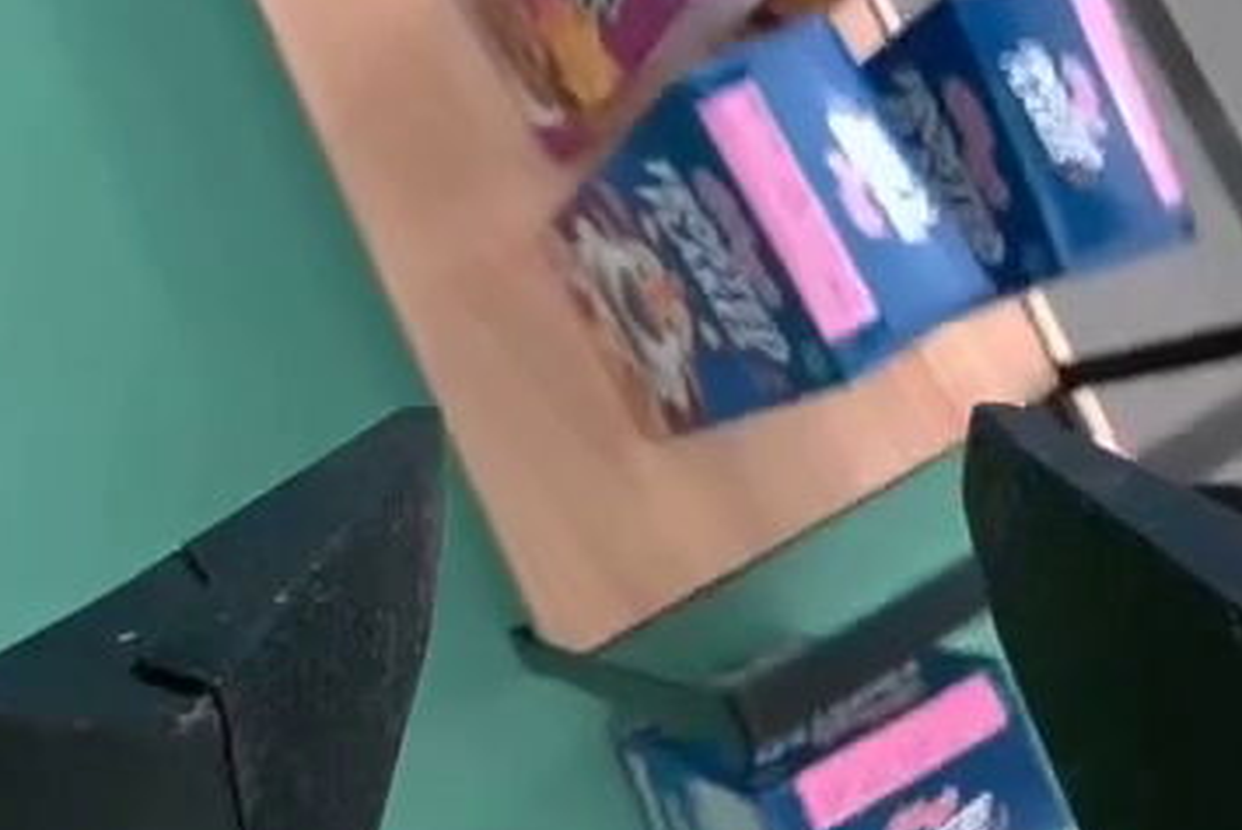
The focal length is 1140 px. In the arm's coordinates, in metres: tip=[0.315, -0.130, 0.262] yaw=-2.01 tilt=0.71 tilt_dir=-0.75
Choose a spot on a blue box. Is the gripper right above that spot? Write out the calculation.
Blue box: at (827, 779)
Going straight down, the gripper lands at: (451, 597)
Error right in the image ≈ 0.076 m
Error up in the image ≈ -0.044 m
Image right, in the arm's axes = (cos(yaw), sin(yaw)) = (cos(-2.01), sin(-2.01)) = (-0.425, -0.905)
Image up, in the arm's axes = (-sin(yaw), cos(yaw)) = (0.905, -0.425)
Move = error right · image right + error up · image up = 0.076 · (-0.425, -0.905) + (-0.044) · (0.905, -0.425) = (-0.072, -0.050) m
New position = tip + move = (0.315, -0.130) + (-0.072, -0.050) = (0.243, -0.180) m
Distance to move = √((-0.072)² + (-0.050)²) = 0.088 m
Lined up (within 0.02 m)? 0.088 ≥ 0.02, so no
